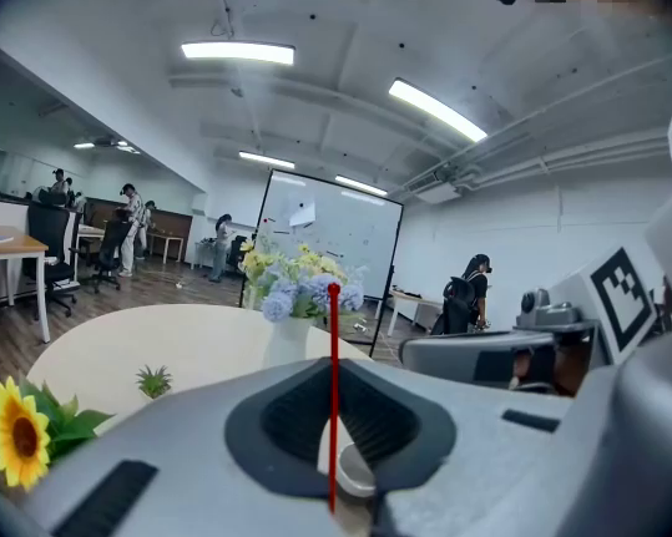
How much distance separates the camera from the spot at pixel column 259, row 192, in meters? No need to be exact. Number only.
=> 4.32
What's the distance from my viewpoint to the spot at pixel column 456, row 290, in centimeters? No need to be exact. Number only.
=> 116
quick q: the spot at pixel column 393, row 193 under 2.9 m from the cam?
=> Nope.
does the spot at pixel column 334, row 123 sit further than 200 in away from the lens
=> Nope.
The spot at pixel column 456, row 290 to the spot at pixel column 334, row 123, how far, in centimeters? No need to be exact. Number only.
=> 335
